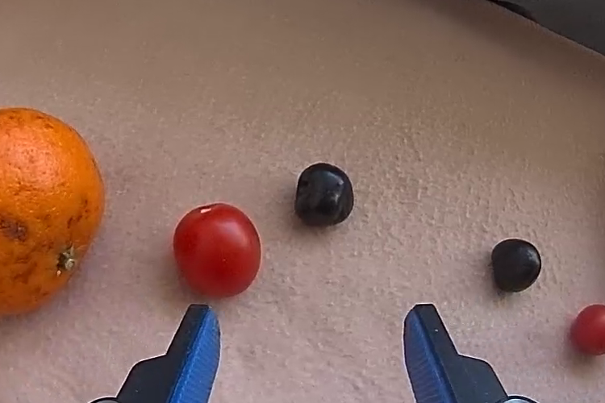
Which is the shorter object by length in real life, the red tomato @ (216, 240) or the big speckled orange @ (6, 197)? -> red tomato
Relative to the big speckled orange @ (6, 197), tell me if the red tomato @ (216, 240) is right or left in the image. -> right
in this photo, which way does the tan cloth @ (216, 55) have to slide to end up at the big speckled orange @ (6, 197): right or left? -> left
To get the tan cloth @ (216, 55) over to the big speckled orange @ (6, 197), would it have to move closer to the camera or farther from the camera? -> closer
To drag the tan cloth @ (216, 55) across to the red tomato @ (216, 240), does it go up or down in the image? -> down
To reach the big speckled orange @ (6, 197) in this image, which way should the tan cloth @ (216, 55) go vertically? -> down
